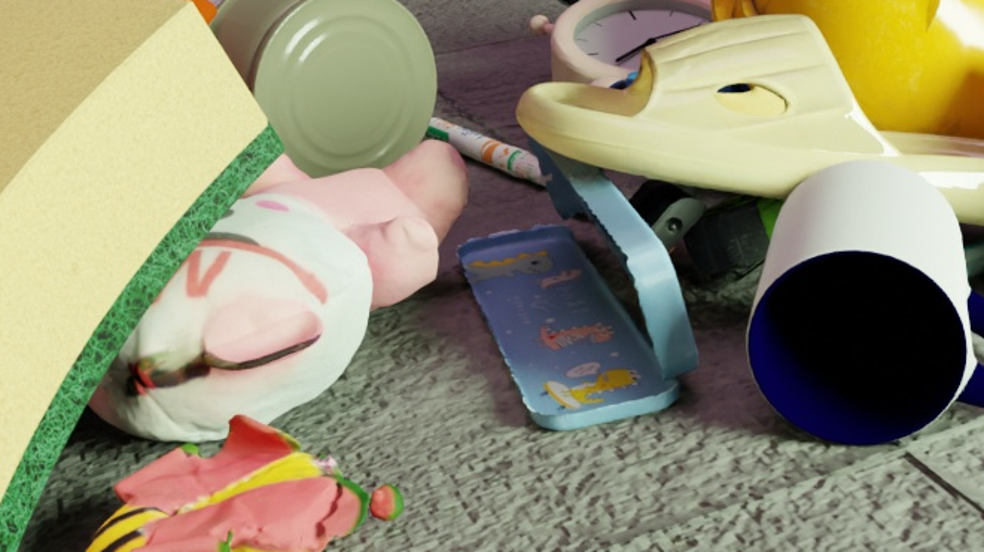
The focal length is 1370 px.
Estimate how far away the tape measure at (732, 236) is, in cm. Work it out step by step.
Edge pixels: (683, 240), (769, 240)
True size parallel to the image plane ≈ 4.1 cm
Size in pixels = 769 − 683 = 86 px
Distance from the camera = focal length × true size ÷ size in pixels = 1370 × 4.1 ÷ 86 = 65.3 cm
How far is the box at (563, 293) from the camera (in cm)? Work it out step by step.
Edge pixels: (534, 142), (659, 410)
True size parallel to the image plane ≈ 13.3 cm
Size in pixels = √((659 − 534)² + (410 − 142)²) = 296 px
Distance from the camera = focal length × true size ÷ size in pixels = 1370 × 13.3 ÷ 296 = 61.6 cm
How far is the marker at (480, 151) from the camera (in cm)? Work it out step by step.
Edge pixels: (426, 132), (549, 177)
True size parallel to the image plane ≈ 8.2 cm
Size in pixels = √((549 − 426)² + (177 − 132)²) = 131 px
Distance from the camera = focal length × true size ÷ size in pixels = 1370 × 8.2 ÷ 131 = 85.8 cm
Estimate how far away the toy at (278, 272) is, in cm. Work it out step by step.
Edge pixels: (429, 140), (146, 438)
True size parallel to the image plane ≈ 17.8 cm
Size in pixels = √((429 − 146)² + (438 − 140)²) = 411 px
Distance from the camera = focal length × true size ÷ size in pixels = 1370 × 17.8 ÷ 411 = 59.3 cm
